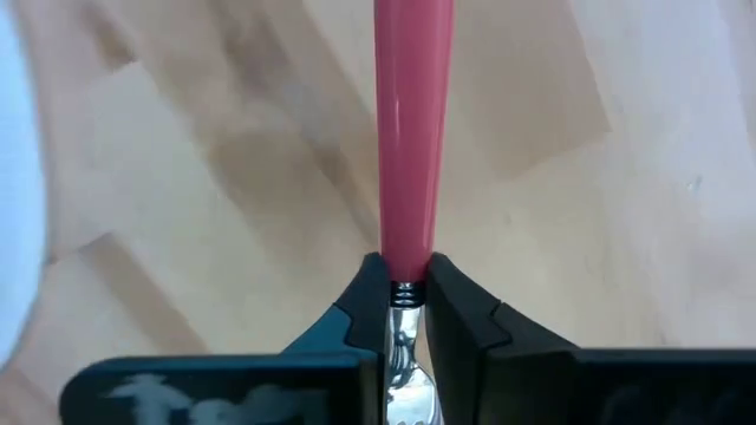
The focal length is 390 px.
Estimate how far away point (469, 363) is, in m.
0.071
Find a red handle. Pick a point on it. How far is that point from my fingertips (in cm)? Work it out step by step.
Where the fingertips would meet: pixel (413, 276), depth ≈ 10.9 cm
Red handle: pixel (414, 21), depth ≈ 8.0 cm
Ahead = object depth - fingertip depth = 8.0 - 10.9 = -2.9 cm
Right of the fingertips ≈ -0.3 cm
Down from the fingertips ≈ -5.8 cm
Distance = √(ahead² + right² + down²) = √((-2.9)² + (-0.3)² + (-5.8)²) = 6.5 cm
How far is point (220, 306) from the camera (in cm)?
15.3
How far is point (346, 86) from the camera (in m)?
0.130
